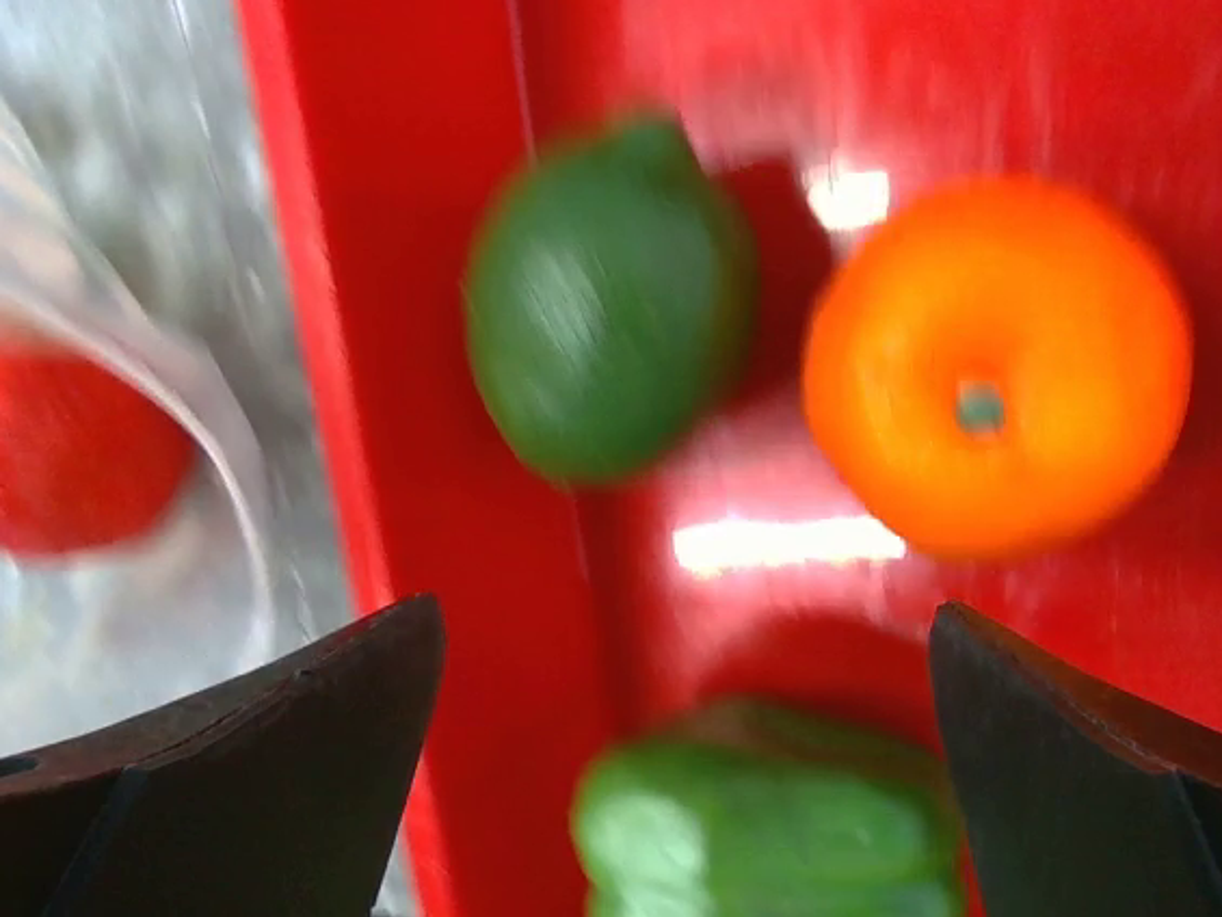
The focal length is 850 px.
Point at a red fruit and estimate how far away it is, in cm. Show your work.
Location: (94, 459)
Edges: (97, 366), (97, 546)
Size in the image = 546 − 366 = 180 px
True size ≈ 5.7 cm
Depth = focal length × true size / size in the image = 850 × 5.7 / 180 = 26.9 cm
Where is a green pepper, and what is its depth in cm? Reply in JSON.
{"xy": [766, 848], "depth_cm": 18.4}
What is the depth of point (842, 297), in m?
0.167
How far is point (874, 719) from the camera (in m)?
0.237
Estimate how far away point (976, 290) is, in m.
0.150
